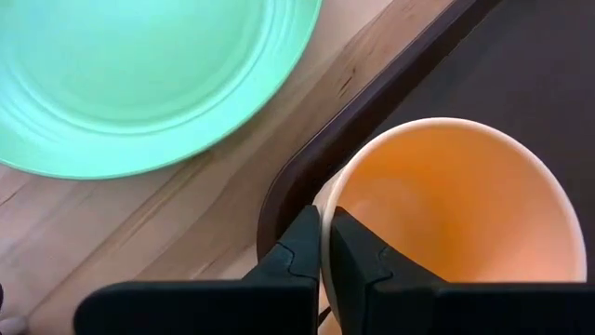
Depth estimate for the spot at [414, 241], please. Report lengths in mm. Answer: 153 mm, roughly.
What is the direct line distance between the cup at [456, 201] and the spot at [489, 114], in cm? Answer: I'd say 10.0 cm.
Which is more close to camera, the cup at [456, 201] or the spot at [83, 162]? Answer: Should be the cup at [456, 201].
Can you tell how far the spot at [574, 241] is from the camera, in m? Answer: Approximately 0.101 m.
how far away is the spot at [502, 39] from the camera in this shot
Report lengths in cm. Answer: 21.0 cm, roughly.
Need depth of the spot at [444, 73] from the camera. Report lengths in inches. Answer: It's about 8.1 in away.
